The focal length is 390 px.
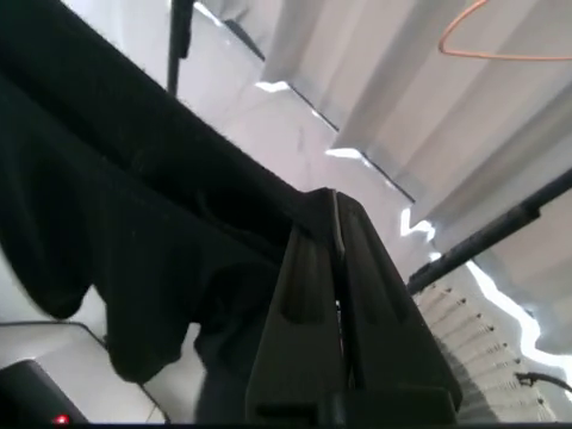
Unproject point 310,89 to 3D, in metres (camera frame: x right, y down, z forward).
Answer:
(0.097, -0.488, 1.505)

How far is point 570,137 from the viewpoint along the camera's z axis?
36.57 inches

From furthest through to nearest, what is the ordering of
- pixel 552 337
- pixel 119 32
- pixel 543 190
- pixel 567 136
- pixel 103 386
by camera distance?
pixel 119 32 → pixel 552 337 → pixel 567 136 → pixel 103 386 → pixel 543 190

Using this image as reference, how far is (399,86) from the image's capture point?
1221 mm

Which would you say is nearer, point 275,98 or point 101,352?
point 101,352

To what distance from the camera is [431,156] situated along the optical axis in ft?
4.179

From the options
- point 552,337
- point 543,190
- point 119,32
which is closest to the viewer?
point 543,190

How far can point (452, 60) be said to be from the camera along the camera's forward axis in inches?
41.87

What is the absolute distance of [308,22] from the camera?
1.332 meters

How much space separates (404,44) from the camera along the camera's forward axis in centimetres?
111.0

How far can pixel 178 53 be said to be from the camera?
2.788 ft

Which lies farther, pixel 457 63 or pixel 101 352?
pixel 457 63

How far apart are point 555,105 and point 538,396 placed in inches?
26.61

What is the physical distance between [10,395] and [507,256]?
4.406 feet

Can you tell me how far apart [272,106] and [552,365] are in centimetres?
135.2

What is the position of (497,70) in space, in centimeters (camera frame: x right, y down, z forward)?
(55.4, -37.6, 98.5)

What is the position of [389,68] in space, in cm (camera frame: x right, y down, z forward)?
(31.9, -45.2, 117.9)

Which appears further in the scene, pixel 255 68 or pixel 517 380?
pixel 255 68

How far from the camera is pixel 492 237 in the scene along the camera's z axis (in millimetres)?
565

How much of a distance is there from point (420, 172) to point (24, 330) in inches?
47.16

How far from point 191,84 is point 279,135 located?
0.382 meters

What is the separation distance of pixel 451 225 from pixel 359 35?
702mm

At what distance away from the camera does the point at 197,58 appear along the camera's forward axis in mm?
1520
